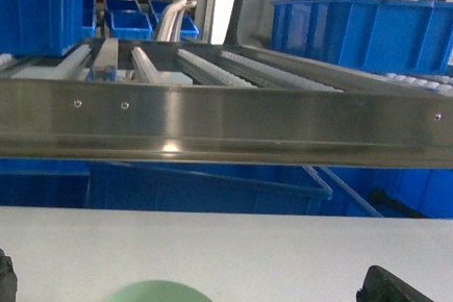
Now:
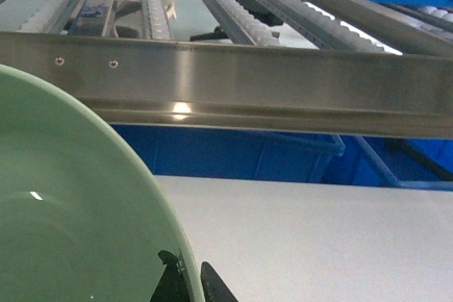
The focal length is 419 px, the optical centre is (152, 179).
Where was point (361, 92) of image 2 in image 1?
[341, 127]
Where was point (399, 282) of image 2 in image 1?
hidden
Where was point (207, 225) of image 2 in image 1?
[214, 251]
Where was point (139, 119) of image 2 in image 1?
[147, 155]
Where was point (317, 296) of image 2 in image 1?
out of view
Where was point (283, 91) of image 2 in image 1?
[274, 127]
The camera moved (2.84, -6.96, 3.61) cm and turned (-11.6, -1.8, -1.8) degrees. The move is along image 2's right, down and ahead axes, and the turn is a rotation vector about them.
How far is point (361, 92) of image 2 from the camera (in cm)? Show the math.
In image 1: (341, 127)
Lens distortion: small
Without the rotation = (341, 127) rotated by (11.6, 1.8, 1.8) degrees = (369, 43)
Disparity in y = 43 - 92 = -49 px
Pixels from centre = 43 - 179 = -136 px
Depth = (focal length × move down - pixels from centre × move ahead) / disparity = (419 × (-6.96) - (-136) × 3.61) / (-49) = (-2916.24 - (-490.96)) / (-49) = -2425.28 / (-49) = 49.5 cm
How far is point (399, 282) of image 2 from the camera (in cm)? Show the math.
In image 1: hidden, so can't triangulate
Depth by eye ≈ 46.3 cm
